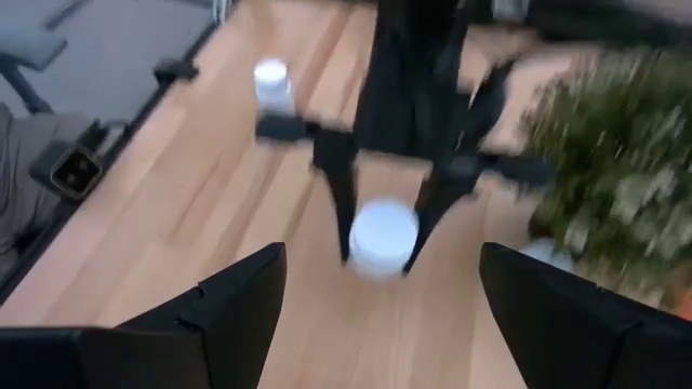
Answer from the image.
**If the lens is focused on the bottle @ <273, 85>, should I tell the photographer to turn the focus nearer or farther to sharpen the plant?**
Nearer

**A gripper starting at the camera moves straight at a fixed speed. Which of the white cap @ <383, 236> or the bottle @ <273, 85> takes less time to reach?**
The white cap

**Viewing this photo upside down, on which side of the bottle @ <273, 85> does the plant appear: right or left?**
Left

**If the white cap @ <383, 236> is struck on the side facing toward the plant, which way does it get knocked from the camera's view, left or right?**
Left

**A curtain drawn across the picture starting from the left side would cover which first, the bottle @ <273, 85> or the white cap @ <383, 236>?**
The bottle

